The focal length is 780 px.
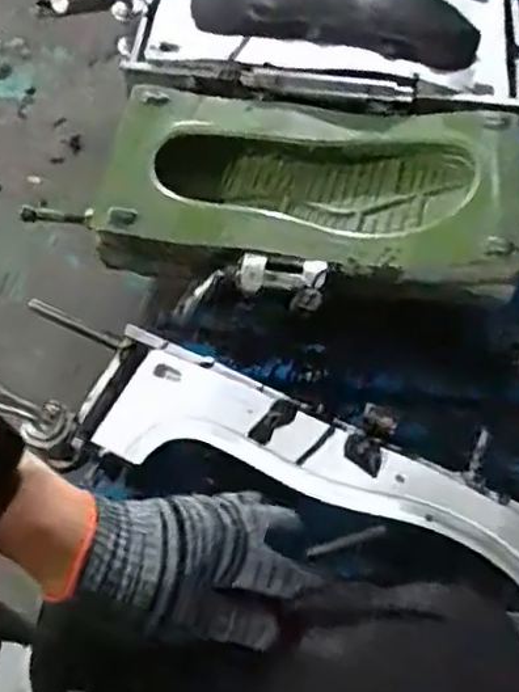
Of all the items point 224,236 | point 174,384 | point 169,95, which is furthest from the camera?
point 169,95

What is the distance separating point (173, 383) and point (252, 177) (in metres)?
0.237

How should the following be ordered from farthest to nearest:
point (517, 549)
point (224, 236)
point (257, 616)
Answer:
point (224, 236) > point (517, 549) > point (257, 616)

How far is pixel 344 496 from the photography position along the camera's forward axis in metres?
0.540

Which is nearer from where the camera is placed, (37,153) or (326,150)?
(326,150)

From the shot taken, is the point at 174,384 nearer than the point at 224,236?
Yes

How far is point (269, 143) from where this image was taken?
2.391 feet

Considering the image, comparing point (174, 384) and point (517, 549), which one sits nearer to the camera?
point (517, 549)

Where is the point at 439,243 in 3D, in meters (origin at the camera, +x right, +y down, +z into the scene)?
(0.152, -0.087, 0.647)

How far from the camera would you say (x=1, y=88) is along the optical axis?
1.914 m

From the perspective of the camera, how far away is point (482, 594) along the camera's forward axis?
19.91 inches

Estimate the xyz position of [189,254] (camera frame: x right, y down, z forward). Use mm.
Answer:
(-59, -77, 657)

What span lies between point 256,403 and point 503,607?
0.698 feet

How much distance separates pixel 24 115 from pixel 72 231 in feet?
1.234

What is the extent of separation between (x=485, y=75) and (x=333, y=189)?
0.200m

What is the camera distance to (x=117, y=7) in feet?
2.619

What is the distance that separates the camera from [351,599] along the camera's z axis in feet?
1.612

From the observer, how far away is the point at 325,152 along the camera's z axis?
28.43 inches

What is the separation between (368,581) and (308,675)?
2.57 inches

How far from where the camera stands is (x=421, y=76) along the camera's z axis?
2.432ft

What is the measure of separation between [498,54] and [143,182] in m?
0.394

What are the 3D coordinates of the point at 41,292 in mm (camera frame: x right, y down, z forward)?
(-477, -118, 1731)

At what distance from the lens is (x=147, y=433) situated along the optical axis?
1.872 ft
